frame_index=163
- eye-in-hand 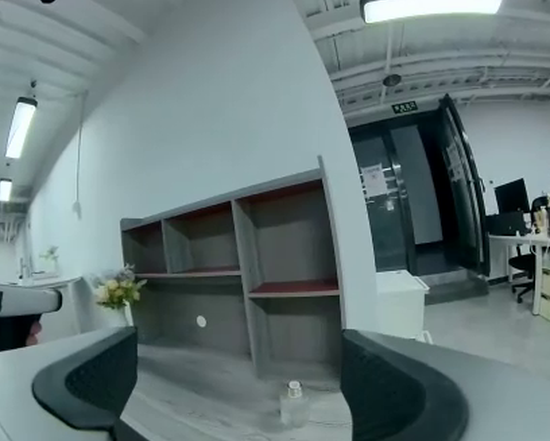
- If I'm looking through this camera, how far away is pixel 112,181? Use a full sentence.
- From the viewpoint of this photo, pixel 112,181 is 987 mm away.
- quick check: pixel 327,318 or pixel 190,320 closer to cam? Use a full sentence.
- In this photo, of pixel 327,318 and pixel 190,320, the one closer to the camera is pixel 327,318.
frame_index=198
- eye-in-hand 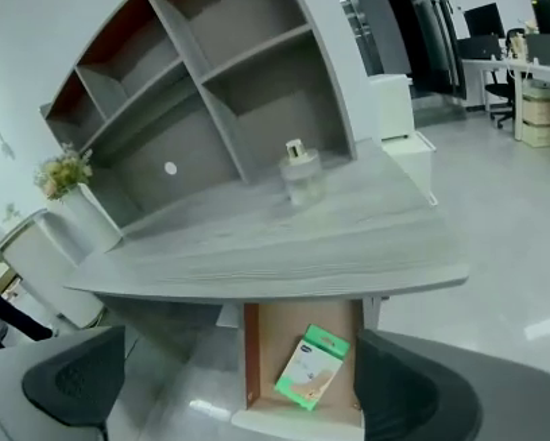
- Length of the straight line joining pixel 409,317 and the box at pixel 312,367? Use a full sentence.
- The real-world distance between pixel 409,317 and the box at pixel 312,367 is approximately 751 mm.
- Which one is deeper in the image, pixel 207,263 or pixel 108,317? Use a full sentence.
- When pixel 108,317 and pixel 207,263 are compared by camera distance, the farther is pixel 108,317.
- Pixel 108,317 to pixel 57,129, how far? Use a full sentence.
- The estimated distance from pixel 57,129 to pixel 108,317 is 1125 mm.
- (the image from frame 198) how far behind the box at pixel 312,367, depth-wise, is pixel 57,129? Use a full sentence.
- Taking the box at pixel 312,367 as the reference, pixel 57,129 is farther away by 184 mm.
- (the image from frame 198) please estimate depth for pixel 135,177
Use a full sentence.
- The distance between the camera and pixel 135,177 comes out to 670 mm.
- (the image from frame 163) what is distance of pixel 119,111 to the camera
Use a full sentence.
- The image puts pixel 119,111 at a depth of 1013 mm.
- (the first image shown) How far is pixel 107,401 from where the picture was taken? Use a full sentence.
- The image puts pixel 107,401 at a depth of 39 mm.
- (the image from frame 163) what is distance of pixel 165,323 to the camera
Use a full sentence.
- From where the picture was taken, pixel 165,323 is about 795 mm away.
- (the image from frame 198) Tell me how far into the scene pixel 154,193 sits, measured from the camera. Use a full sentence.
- Seen from the camera, pixel 154,193 lies at a depth of 706 mm.
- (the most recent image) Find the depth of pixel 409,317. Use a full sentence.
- The camera sees pixel 409,317 at a depth of 772 mm.
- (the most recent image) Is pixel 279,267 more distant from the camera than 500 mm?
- no
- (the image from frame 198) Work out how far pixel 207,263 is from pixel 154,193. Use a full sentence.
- The estimated distance from pixel 154,193 to pixel 207,263 is 579 mm.
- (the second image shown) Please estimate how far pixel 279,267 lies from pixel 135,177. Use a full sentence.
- Going straight from pixel 279,267 to pixel 135,177 covers 732 mm.
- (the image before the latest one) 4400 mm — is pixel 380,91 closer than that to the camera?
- yes
